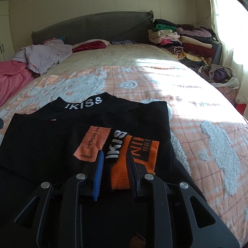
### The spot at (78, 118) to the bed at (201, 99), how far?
About 0.358 m.

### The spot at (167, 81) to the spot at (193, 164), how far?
About 0.326 m.

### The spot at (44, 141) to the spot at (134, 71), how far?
About 0.446 m.

